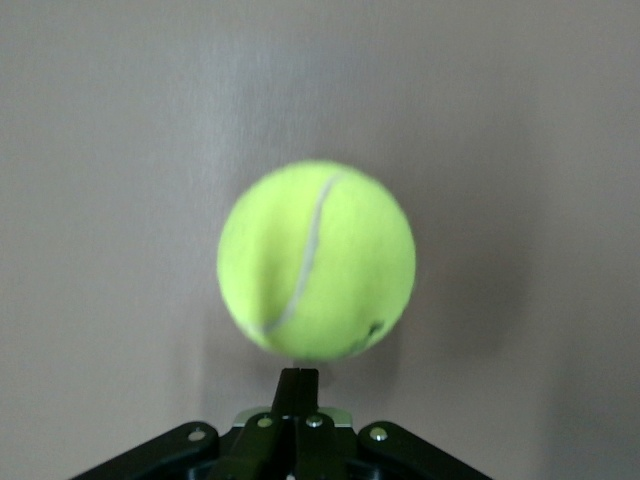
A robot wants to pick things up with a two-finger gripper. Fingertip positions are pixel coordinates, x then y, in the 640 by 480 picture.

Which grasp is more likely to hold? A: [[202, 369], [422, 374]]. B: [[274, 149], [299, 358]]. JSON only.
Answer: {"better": "B", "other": "slips"}

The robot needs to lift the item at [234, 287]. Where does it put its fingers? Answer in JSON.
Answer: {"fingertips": [[202, 245], [435, 263]]}

